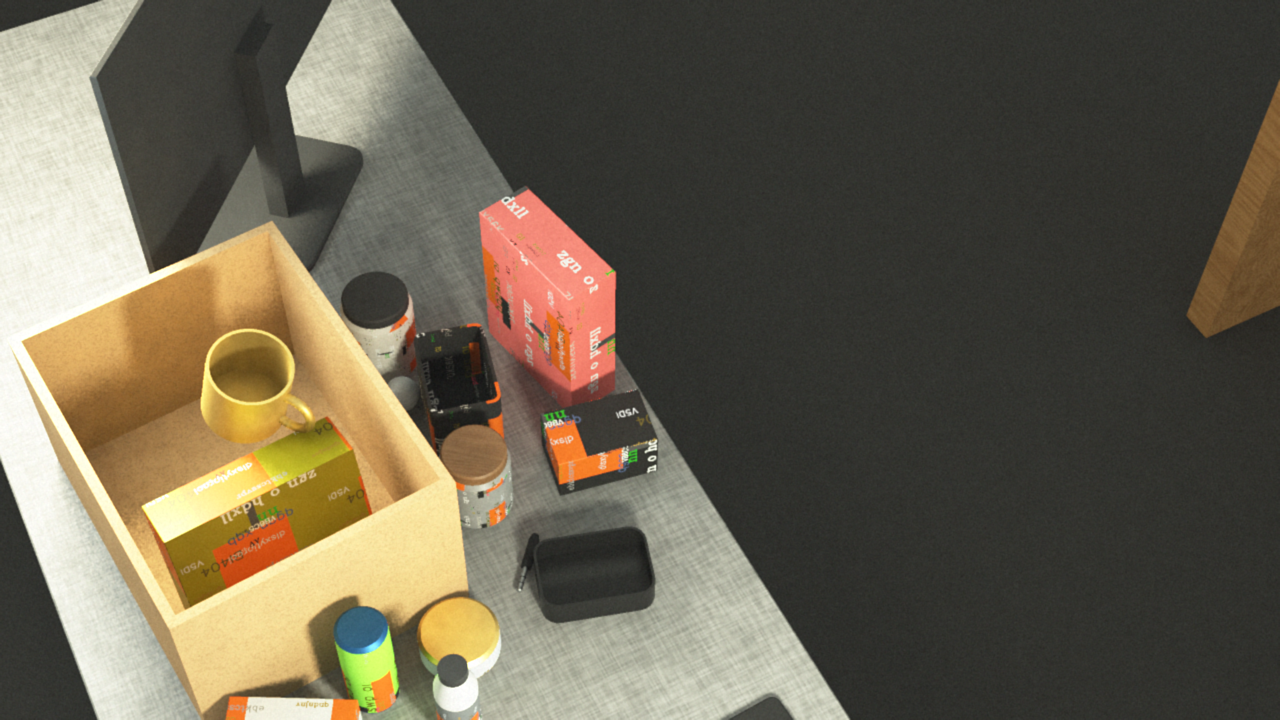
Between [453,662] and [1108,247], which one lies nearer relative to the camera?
[453,662]

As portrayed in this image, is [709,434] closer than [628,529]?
No

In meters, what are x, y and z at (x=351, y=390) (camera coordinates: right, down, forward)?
(-0.308, 0.033, 1.979)

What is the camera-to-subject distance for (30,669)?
292.9 cm

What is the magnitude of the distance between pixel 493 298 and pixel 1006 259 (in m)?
1.600

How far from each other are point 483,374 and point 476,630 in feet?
1.164

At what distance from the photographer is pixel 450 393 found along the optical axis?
83.96 inches

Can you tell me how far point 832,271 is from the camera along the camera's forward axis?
3.447 meters

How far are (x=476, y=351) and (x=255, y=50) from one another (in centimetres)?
41.7

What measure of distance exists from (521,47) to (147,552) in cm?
201.0

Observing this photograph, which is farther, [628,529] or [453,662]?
[628,529]

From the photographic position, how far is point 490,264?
2.075 m

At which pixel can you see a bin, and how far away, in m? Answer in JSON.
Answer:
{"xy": [457, 381], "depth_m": 2.143}

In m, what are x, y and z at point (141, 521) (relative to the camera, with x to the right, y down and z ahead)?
(-0.543, 0.176, 2.023)

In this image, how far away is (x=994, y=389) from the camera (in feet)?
10.785

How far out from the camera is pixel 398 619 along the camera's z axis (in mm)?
1923

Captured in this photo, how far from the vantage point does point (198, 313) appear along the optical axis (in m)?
2.021

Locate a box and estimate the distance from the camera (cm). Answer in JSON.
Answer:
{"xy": [549, 299], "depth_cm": 199.0}

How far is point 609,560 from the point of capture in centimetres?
200.1
